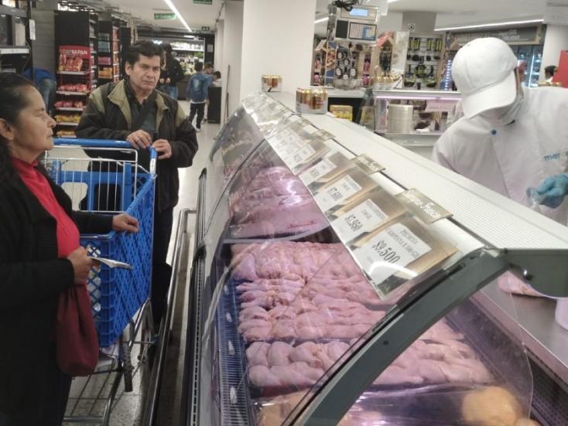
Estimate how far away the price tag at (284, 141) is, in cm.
219.0
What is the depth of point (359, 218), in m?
1.07
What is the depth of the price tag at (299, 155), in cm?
182.2
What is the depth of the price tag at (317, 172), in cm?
153.9
